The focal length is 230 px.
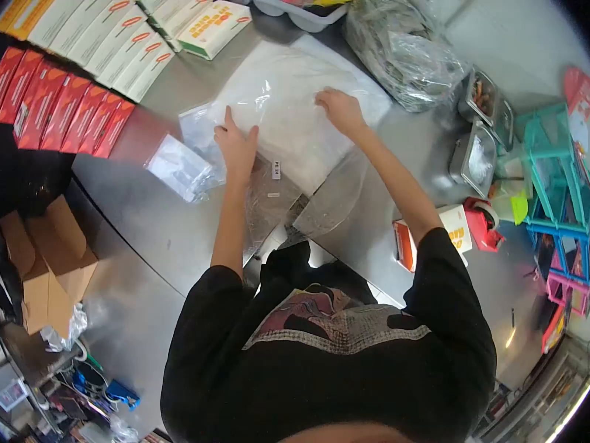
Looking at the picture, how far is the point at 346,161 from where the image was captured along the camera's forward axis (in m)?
0.469

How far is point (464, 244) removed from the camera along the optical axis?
424 mm

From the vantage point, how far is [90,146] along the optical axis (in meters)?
0.384

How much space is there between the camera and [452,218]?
0.429m

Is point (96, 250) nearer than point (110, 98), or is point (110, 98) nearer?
point (110, 98)

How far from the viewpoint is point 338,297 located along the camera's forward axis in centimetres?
35.1

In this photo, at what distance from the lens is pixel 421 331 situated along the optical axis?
20.5cm

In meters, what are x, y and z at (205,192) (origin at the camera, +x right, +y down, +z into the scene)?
(-0.199, -0.065, 0.481)

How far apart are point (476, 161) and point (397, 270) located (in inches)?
13.38

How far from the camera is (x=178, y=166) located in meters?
0.460

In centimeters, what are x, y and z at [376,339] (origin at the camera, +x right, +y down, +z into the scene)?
(8.9, 12.5, 20.9)

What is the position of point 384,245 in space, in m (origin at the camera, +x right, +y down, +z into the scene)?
(0.217, 0.057, 0.519)

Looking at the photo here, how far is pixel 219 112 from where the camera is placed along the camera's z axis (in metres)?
0.418

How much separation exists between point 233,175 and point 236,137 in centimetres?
7.8

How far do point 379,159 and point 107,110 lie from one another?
0.616 m

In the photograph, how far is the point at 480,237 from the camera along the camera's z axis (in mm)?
467

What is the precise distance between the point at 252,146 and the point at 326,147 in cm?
16.1

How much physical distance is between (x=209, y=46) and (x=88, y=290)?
0.859 metres

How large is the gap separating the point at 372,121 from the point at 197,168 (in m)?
0.405
